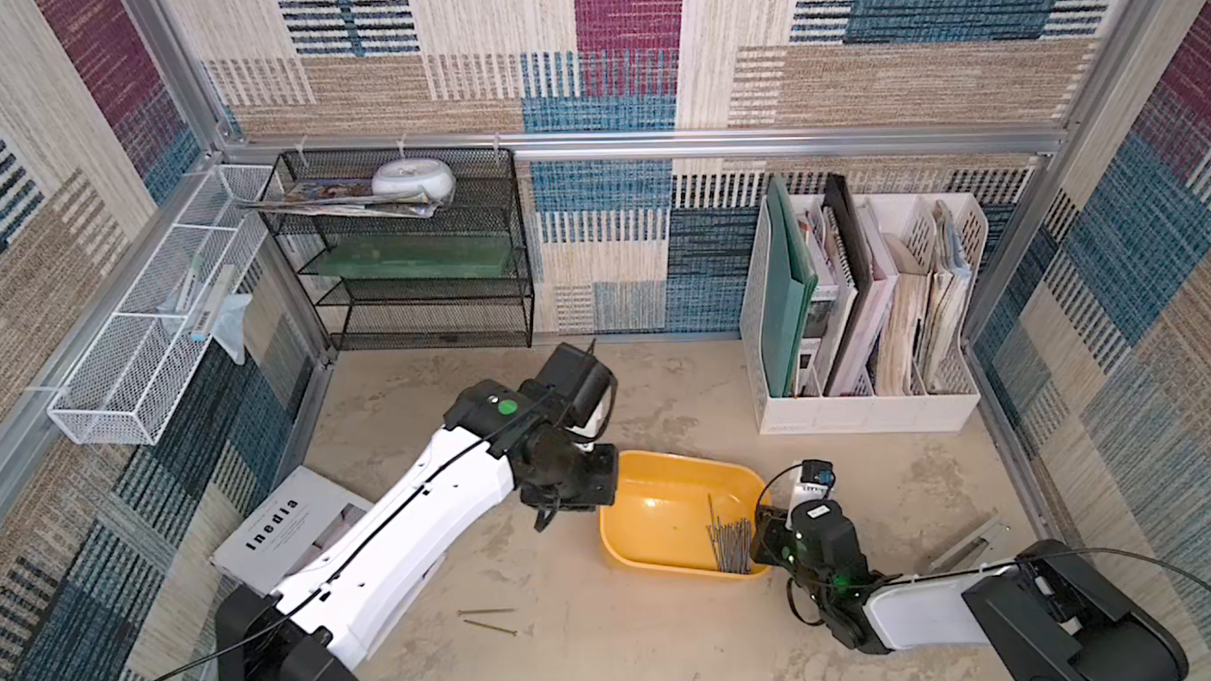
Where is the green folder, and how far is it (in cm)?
(792, 276), 86.3 cm
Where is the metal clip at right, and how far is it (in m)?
(989, 543), 0.944 m
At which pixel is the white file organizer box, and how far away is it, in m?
(859, 311), 0.905 m
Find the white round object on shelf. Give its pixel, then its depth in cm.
(414, 176), 90.1 cm
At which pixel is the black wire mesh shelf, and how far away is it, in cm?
(392, 248), 107.7 cm
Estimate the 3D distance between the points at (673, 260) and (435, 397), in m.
0.469
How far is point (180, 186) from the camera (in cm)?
87.5
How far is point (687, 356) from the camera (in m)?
1.202
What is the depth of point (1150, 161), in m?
0.838
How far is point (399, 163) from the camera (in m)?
0.938
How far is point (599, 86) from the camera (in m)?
0.910
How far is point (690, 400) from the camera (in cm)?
113.0
